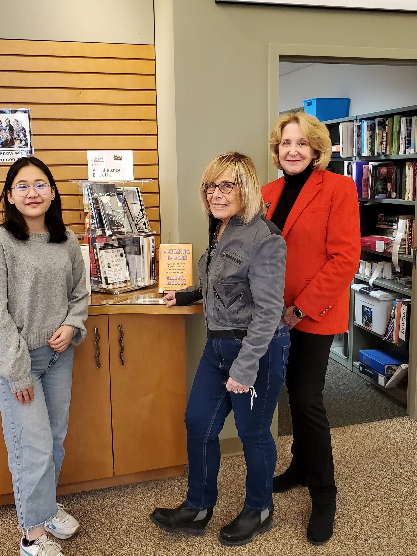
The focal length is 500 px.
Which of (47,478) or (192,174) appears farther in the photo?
(192,174)

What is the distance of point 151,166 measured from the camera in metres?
3.00

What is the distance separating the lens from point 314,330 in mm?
2149

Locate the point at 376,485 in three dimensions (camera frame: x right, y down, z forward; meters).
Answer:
(0.86, 1.06, 2.63)

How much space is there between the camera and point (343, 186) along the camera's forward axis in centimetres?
210

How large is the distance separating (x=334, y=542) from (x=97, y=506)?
1112mm

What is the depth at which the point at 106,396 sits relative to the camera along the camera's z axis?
248cm

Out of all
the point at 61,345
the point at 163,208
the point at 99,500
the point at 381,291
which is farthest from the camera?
the point at 381,291

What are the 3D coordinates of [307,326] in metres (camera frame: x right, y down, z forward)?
(0.42, 0.21, 2.16)

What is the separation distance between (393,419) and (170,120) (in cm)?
239

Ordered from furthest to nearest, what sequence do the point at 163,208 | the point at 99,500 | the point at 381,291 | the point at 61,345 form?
1. the point at 381,291
2. the point at 163,208
3. the point at 99,500
4. the point at 61,345

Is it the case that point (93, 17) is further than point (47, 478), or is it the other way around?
point (93, 17)

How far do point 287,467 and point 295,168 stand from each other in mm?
1649

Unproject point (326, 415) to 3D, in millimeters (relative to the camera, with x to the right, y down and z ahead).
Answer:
(602, 703, 2612)

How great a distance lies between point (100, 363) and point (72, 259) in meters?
0.61

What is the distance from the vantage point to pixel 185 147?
8.44ft

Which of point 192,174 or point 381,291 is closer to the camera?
point 192,174

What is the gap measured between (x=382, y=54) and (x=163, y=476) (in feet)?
8.67

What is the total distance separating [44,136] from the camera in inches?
111

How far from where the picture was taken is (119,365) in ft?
8.11

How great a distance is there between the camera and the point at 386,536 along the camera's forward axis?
2257 mm

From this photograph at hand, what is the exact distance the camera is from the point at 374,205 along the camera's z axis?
4025 millimetres

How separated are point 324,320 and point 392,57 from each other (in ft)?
5.60
